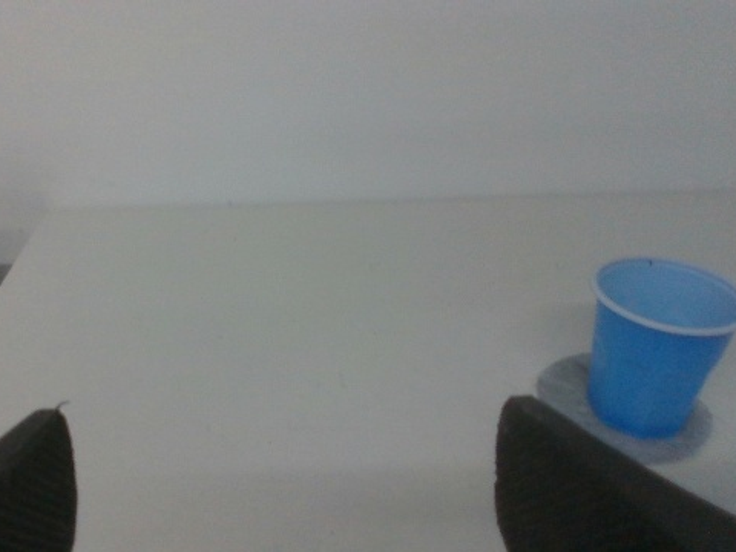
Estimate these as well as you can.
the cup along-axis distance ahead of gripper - 18.4 centimetres.
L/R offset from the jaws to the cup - 18.0 centimetres to the right.
